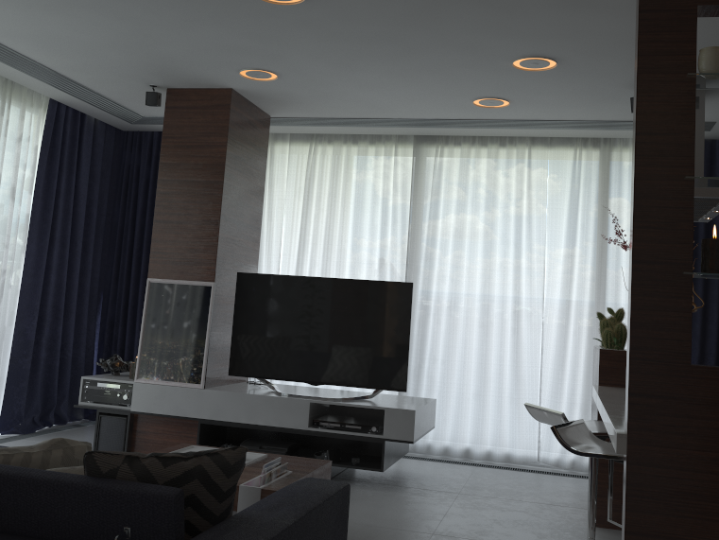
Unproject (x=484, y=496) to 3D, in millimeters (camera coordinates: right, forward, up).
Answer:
(774, 5312, -1396)

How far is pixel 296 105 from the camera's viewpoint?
239 inches

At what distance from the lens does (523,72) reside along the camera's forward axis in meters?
4.90

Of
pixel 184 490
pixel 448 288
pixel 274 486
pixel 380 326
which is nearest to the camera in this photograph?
pixel 184 490

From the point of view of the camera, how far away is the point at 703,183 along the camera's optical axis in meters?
2.62

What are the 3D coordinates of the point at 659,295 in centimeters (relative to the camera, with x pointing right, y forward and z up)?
(91, 256, -8)

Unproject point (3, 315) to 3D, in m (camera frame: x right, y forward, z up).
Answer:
(-2.61, 6.14, -0.33)

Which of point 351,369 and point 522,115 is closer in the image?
point 351,369

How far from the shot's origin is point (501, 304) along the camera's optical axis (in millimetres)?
6631

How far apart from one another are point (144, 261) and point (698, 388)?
5591 millimetres

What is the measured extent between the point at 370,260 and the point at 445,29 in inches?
115

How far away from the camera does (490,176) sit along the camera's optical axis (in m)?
6.68

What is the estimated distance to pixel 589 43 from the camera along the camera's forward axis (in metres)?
4.31

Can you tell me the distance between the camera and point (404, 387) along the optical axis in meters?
5.43

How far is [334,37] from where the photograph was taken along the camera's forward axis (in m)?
4.49

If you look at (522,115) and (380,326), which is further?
(522,115)

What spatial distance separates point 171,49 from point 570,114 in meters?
2.77

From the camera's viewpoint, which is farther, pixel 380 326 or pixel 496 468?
pixel 496 468

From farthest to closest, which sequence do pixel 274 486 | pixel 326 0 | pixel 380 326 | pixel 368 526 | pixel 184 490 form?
1. pixel 380 326
2. pixel 368 526
3. pixel 326 0
4. pixel 274 486
5. pixel 184 490

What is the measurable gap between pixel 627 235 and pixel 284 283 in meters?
2.72

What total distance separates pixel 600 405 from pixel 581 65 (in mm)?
2020

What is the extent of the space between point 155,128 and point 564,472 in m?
4.39

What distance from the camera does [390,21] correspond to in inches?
165
